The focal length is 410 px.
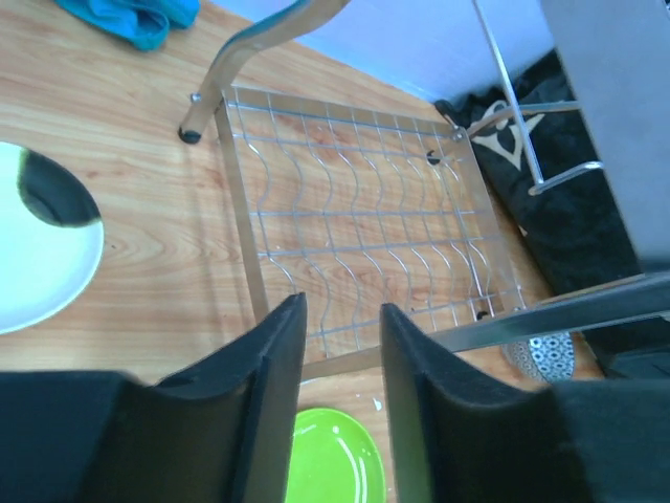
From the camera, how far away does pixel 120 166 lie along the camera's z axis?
381mm

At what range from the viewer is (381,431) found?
9.9 cm

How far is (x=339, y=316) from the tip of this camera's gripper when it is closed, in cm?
32.1

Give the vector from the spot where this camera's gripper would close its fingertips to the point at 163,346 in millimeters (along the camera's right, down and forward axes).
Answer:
(-154, 61, 205)

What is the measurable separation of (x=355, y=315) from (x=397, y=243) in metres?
0.13

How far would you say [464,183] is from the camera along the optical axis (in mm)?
687

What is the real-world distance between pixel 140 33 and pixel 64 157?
15.3 cm

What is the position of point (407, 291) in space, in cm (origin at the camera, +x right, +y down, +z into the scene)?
(8.7, 4.8, 53.7)

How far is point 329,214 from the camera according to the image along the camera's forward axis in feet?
1.65

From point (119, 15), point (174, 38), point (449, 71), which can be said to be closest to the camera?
point (119, 15)

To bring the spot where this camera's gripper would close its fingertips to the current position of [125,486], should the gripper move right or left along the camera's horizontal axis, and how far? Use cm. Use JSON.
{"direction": "left", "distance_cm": 1.6}

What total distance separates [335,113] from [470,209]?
27.5cm

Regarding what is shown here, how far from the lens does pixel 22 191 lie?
0.33m

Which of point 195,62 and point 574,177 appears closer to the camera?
point 195,62

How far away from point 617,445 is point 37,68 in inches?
19.01

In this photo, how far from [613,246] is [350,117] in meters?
0.42

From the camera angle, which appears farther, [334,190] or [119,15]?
[334,190]

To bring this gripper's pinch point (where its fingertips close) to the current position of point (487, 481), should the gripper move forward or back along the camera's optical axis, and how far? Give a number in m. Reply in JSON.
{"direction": "back", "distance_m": 0.109}

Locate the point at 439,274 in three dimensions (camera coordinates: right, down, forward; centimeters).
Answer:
(13.9, 2.7, 58.2)

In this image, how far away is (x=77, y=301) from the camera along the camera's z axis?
329 mm

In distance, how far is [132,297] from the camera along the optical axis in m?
0.35

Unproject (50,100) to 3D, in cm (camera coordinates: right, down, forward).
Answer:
(-26.2, -14.0, 36.4)

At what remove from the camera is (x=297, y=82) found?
1.779 feet

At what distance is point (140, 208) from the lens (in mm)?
380

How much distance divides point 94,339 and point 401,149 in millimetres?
470

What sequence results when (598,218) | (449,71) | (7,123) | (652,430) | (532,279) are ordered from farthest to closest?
(532,279)
(449,71)
(598,218)
(7,123)
(652,430)
